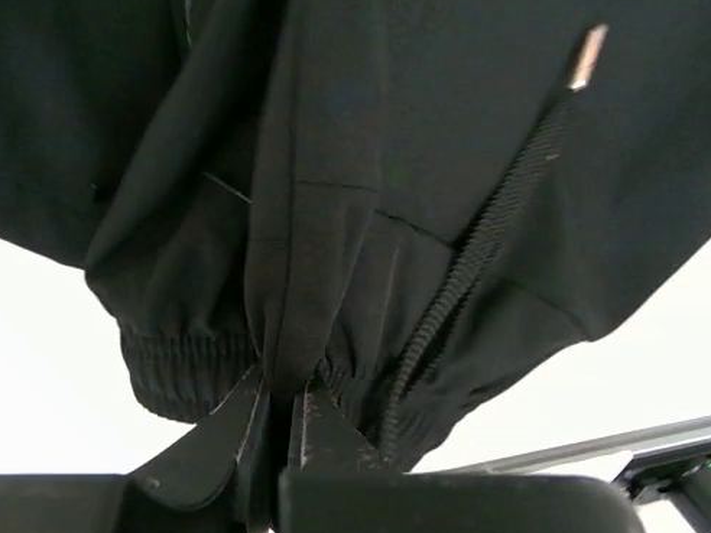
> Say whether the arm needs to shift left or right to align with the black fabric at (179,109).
left
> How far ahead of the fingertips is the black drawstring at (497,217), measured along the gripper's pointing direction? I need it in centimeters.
7.5
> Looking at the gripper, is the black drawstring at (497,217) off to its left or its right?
right
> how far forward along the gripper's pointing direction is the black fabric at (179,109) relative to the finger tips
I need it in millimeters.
58
